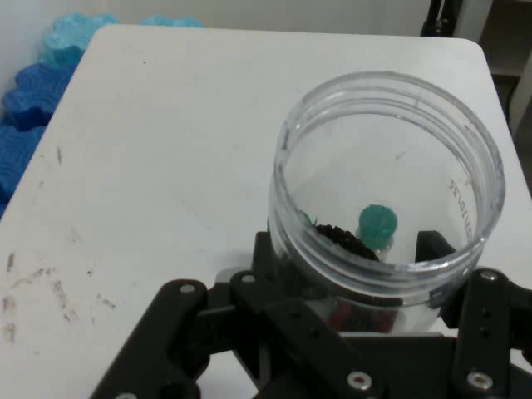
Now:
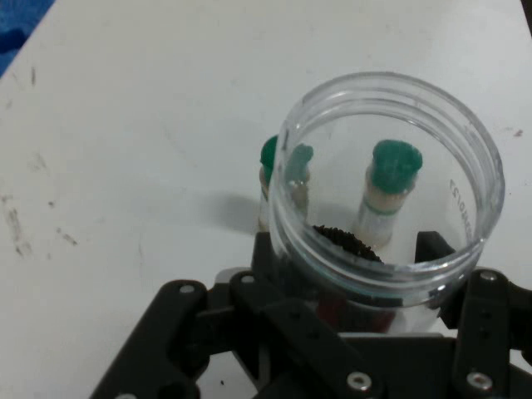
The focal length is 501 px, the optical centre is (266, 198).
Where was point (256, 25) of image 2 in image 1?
[250, 91]
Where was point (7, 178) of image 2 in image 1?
[49, 252]
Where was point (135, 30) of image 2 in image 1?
[144, 104]
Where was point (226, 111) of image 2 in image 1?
[231, 174]
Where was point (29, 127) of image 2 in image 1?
[62, 204]
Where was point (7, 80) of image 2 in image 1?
[36, 161]
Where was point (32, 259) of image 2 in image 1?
[78, 324]
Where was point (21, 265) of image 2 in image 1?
[70, 330]
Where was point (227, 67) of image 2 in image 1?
[228, 133]
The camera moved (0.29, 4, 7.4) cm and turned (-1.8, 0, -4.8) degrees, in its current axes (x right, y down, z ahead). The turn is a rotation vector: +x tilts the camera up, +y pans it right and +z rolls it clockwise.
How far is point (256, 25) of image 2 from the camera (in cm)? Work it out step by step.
Same point in image 1: (250, 91)
Lens distortion: small
Without the rotation = (250, 91) rotated by (1.8, 0, 4.8) degrees = (260, 73)
Parallax in y = 73 - 25 = 48 px
Pixels from centre = 73 - 198 = -125 px
Depth = (focal length * move down - pixels from centre * move ahead) / parallax = (501 * 4 - (-125) * 7.4) / 48 = (2004 - (-925)) / 48 = 2929 / 48 = 61.0 cm
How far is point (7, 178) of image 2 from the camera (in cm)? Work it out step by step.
Same point in image 1: (49, 252)
Lens distortion: small
Without the rotation = (49, 252) rotated by (1.8, 0, 4.8) degrees = (46, 218)
Parallax in y = 218 - 178 = 40 px
Pixels from centre = 218 - 198 = 20 px
Depth = (focal length * move down - pixels from centre * move ahead) / parallax = (501 * 4 - 20 * 7.4) / 40 = (2004 - 148) / 40 = 1856 / 40 = 46.4 cm
